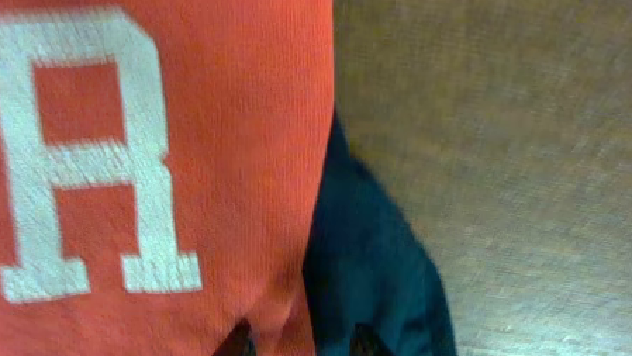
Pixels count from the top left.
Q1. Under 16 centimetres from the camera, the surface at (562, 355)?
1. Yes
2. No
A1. 1

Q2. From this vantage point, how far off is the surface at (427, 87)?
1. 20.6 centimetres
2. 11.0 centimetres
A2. 2

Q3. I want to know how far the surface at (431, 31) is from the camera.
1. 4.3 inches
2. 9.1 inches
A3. 1

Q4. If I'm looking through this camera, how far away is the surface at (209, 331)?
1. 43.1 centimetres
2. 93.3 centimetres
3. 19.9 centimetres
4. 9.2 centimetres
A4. 4

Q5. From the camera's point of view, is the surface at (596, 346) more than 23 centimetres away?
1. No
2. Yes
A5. 1

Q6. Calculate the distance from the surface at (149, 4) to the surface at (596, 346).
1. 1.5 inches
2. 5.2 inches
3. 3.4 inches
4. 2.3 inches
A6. 2

